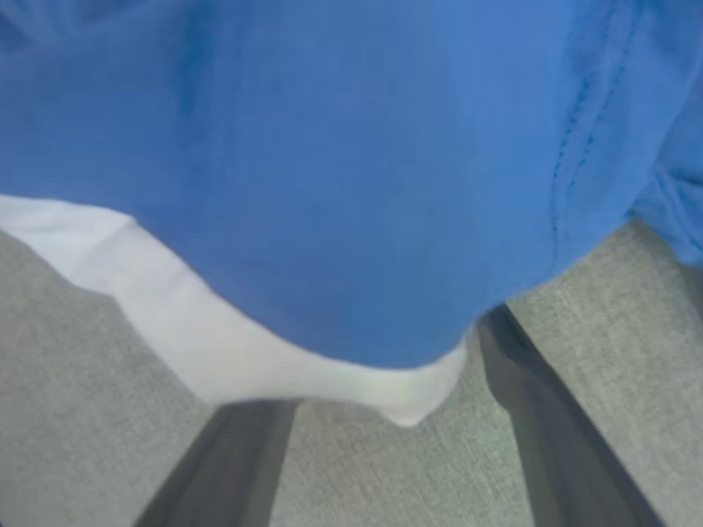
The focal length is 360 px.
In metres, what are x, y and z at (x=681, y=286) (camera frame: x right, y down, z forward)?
(0.100, 0.007, 0.099)

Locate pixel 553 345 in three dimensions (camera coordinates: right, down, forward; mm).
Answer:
(61, 25, 104)

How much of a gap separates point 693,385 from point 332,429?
11.4cm

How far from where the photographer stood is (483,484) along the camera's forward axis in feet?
0.362

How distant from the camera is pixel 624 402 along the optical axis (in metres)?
0.103

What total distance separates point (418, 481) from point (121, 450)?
0.328ft

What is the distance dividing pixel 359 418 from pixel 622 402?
0.269ft

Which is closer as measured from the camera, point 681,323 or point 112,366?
point 681,323

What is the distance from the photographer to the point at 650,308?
101mm

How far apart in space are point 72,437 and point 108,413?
0.064 feet

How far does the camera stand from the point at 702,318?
0.326 feet

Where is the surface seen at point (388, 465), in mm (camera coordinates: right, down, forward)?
(12, 64, 114)

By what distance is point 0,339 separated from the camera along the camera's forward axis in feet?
0.434

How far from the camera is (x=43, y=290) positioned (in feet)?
0.410

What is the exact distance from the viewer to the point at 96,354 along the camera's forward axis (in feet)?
0.409

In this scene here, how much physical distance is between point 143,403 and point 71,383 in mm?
27

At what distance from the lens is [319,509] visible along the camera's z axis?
118mm

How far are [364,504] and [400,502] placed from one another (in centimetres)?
1.2

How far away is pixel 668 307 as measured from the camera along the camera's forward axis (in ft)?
0.329

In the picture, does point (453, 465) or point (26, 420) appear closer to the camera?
point (453, 465)

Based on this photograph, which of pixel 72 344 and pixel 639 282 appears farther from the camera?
pixel 72 344
